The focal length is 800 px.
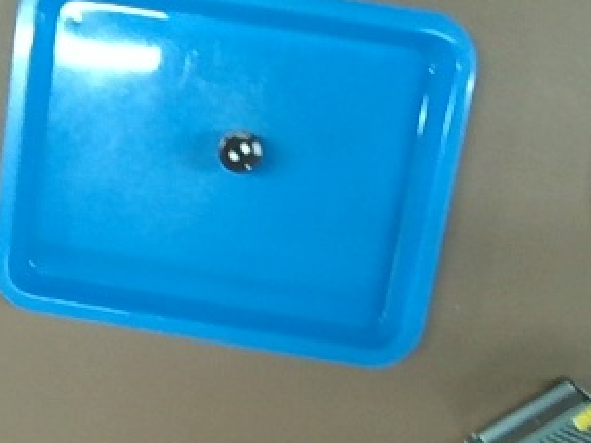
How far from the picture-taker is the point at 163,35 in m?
0.602

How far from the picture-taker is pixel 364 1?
58.2cm

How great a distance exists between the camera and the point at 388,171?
63.0 cm

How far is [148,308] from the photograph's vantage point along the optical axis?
614 mm

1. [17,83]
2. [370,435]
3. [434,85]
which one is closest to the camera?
[17,83]

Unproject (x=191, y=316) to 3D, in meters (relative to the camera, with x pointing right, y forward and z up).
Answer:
(-0.082, 0.617, -0.075)

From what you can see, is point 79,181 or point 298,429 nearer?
point 79,181

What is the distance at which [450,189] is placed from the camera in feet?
1.996

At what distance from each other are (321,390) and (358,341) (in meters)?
0.058

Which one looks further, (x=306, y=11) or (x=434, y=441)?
(x=434, y=441)

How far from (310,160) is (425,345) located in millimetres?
175

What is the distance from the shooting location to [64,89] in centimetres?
60.1

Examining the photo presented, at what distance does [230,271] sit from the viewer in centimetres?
63.1

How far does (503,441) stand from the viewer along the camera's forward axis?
643mm

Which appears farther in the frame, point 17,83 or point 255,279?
point 255,279

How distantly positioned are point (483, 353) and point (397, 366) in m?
0.069

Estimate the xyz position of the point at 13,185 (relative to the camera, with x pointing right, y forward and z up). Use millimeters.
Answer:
(-216, 588, 28)

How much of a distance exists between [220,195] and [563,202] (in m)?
0.264

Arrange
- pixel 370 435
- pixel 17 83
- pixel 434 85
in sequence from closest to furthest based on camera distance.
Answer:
pixel 17 83
pixel 434 85
pixel 370 435

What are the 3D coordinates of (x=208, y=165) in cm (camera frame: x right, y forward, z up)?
(-6.9, 61.8, 4.4)

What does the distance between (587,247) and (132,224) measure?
0.356 metres

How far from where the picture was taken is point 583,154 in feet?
2.106

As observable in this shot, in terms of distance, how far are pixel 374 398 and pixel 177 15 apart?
1.120ft
